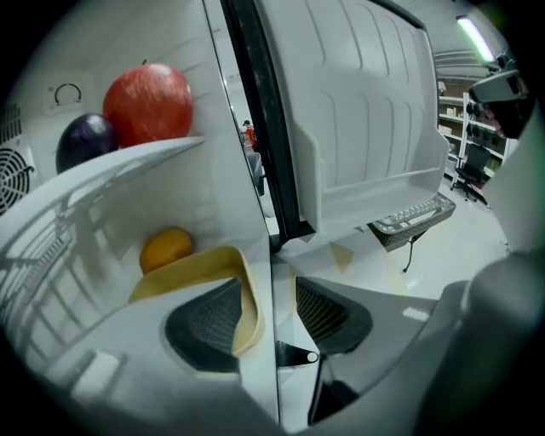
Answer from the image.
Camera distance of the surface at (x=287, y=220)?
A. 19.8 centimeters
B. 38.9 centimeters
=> A. 19.8 centimeters
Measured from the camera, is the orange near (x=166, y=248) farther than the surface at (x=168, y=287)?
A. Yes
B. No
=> A. Yes
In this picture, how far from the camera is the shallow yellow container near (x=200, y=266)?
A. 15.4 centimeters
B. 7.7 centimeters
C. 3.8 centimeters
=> A. 15.4 centimeters
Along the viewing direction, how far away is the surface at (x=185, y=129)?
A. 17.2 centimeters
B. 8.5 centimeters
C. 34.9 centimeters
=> B. 8.5 centimeters
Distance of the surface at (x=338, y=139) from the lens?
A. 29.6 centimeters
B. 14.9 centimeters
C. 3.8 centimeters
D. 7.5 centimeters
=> B. 14.9 centimeters
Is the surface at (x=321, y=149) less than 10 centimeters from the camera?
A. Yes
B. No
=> B. No
